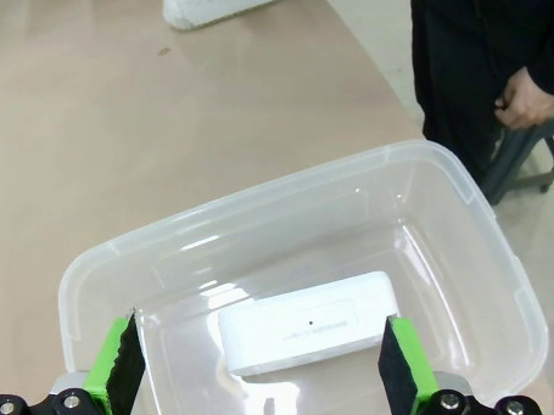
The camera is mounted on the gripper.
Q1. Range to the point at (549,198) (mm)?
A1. roughly 1410 mm

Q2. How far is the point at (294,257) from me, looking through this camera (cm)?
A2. roughly 40.9 cm

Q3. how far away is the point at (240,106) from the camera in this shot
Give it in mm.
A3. roughly 499 mm

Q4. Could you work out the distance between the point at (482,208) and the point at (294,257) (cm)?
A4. roughly 17.7 cm

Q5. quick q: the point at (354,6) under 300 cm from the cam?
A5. yes

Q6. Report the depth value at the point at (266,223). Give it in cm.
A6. roughly 35.9 cm

